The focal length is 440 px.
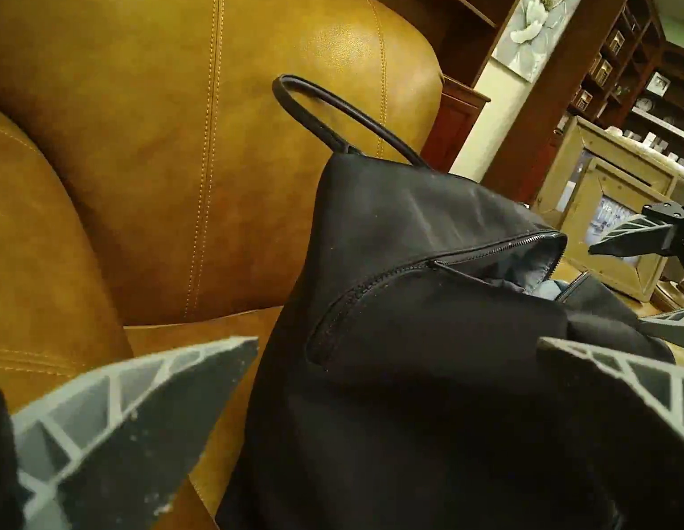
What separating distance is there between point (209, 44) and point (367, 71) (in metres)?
0.253

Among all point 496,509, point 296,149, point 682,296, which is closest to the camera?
point 496,509

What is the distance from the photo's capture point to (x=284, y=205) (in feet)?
1.885

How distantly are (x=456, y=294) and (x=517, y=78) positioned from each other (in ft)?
10.521

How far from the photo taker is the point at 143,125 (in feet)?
1.449

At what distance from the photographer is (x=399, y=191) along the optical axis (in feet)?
0.977

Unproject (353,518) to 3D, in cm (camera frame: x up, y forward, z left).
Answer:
(-14.5, 24.5, -0.5)

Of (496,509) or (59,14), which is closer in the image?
(496,509)

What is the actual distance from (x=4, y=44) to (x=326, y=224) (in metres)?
0.390

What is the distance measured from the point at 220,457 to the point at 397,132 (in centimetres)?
54.5

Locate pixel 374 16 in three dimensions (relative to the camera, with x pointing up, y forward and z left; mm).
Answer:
(398, 650, -46)

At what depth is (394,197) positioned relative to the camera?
291mm

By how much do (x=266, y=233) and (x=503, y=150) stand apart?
10.623 ft

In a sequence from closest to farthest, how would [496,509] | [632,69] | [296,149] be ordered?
[496,509] < [296,149] < [632,69]

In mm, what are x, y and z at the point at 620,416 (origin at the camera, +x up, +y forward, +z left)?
(-29, 73, -51)

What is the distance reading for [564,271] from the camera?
2.442ft

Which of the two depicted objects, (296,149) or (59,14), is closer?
(59,14)

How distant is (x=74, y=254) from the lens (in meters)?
0.332

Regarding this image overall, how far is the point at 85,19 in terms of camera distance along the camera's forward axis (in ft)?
1.283

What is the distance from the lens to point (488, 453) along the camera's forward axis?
0.229 m

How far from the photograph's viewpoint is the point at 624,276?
930 millimetres

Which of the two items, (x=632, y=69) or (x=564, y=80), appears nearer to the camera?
(x=564, y=80)

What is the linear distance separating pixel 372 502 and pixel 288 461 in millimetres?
54
